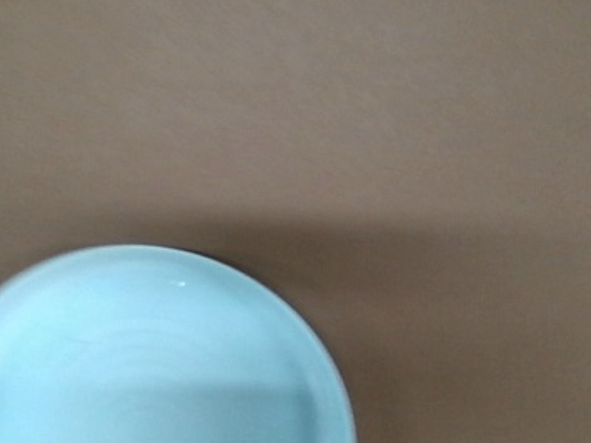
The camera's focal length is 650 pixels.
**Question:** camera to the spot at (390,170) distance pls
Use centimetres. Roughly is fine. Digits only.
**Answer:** 28

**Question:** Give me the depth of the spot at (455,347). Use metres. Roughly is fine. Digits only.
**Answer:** 0.29

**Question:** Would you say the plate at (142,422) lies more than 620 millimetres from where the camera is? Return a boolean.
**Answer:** false

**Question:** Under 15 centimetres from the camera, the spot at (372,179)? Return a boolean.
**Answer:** false

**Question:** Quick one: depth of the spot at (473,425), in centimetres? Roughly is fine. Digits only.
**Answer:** 29

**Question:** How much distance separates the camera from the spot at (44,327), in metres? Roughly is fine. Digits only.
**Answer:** 0.27

